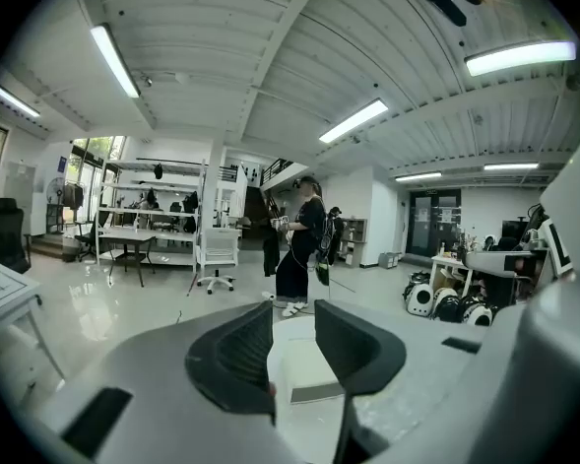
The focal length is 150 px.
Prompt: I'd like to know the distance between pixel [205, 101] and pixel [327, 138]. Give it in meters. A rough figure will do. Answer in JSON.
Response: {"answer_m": 2.0}

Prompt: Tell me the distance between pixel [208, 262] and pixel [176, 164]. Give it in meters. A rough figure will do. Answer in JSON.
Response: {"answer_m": 1.8}

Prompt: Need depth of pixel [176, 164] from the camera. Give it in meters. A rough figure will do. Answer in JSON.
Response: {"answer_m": 2.1}

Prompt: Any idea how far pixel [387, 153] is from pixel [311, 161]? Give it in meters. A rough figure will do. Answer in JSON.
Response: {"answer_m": 1.9}

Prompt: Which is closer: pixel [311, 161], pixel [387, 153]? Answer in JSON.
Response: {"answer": "pixel [387, 153]"}

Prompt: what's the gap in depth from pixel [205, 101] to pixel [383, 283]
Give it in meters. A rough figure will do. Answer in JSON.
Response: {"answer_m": 0.9}

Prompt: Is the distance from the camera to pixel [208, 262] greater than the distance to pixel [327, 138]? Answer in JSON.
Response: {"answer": false}

